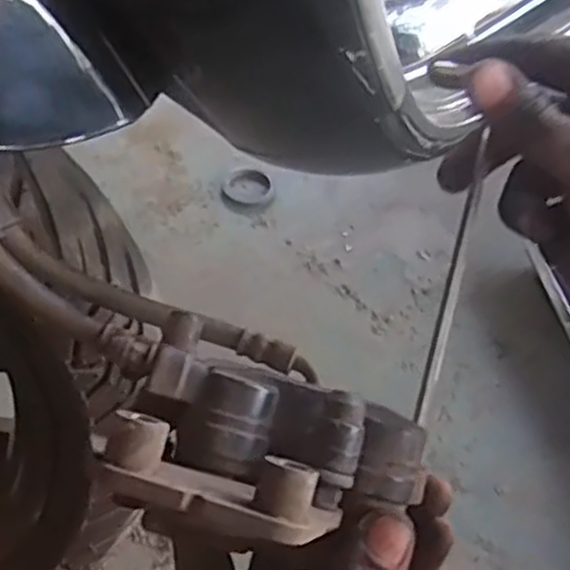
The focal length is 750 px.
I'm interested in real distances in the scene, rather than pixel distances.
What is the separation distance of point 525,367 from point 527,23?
1.171 feet

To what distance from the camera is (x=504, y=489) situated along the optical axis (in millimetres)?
667

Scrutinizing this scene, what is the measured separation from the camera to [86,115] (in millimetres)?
293

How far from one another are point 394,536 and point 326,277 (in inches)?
21.82

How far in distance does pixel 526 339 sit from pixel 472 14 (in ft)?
1.238

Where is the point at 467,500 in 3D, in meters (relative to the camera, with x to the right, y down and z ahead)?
(0.159, 0.188, 0.658)

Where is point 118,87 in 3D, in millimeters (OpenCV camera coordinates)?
(-67, -79, 303)

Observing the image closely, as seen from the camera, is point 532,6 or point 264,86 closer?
point 264,86

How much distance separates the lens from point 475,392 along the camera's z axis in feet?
2.379

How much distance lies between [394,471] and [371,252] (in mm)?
574

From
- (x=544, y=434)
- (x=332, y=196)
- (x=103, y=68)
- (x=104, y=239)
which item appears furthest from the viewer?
(x=332, y=196)

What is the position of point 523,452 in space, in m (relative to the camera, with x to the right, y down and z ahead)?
(0.218, 0.153, 0.688)

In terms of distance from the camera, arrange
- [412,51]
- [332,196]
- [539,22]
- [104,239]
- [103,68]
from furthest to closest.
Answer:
[332,196] > [539,22] > [412,51] > [104,239] > [103,68]

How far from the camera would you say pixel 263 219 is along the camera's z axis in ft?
2.787

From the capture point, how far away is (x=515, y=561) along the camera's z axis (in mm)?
617

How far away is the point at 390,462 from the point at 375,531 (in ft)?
0.078

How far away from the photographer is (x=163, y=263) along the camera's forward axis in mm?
794

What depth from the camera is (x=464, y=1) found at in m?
0.462

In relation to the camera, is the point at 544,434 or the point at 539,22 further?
the point at 544,434

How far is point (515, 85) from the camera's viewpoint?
0.910 ft

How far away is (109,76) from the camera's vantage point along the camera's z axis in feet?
0.976

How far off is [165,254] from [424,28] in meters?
0.434

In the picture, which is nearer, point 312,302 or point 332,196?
point 312,302
